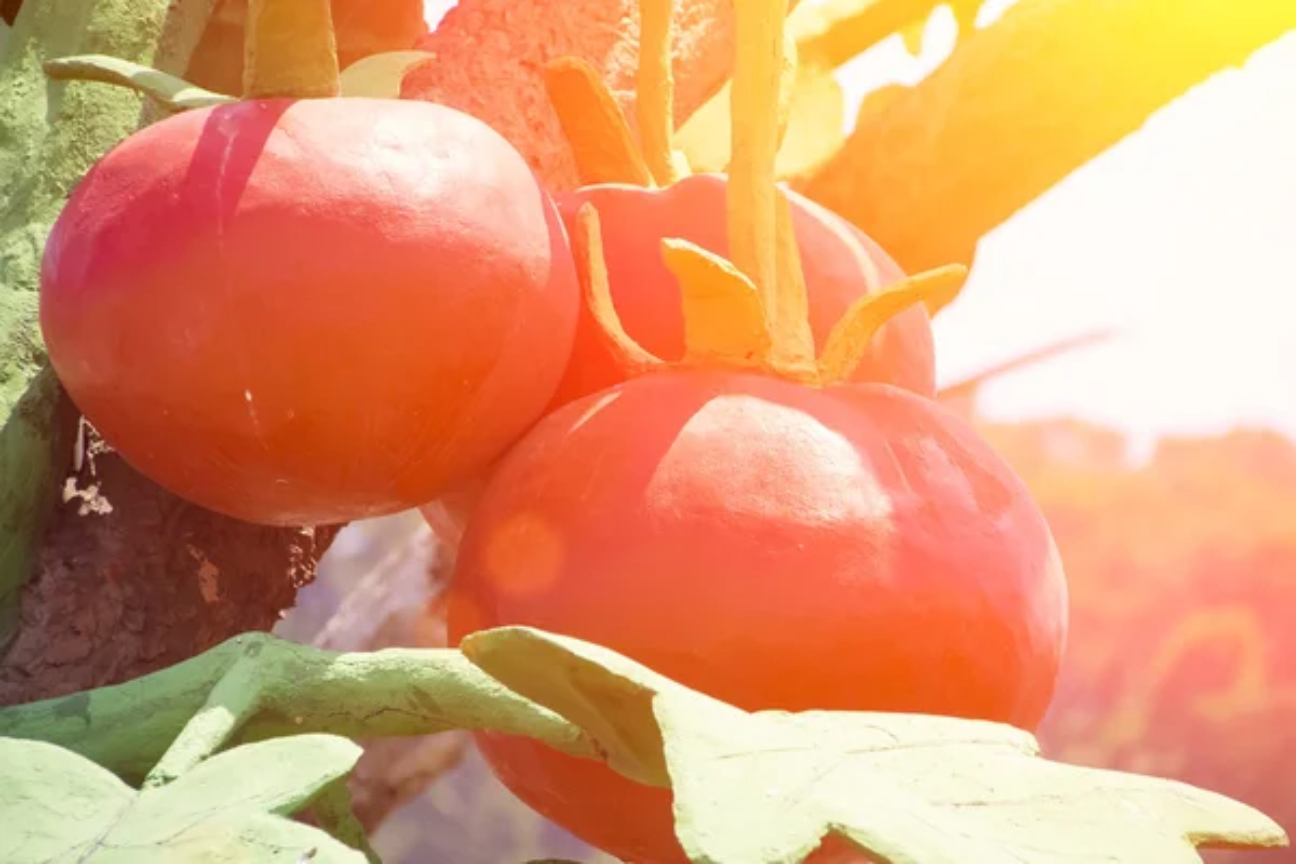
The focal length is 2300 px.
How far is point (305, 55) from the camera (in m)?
2.04
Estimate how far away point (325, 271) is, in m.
1.89
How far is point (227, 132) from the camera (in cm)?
194.3
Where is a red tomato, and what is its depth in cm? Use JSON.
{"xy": [309, 303], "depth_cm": 188.8}
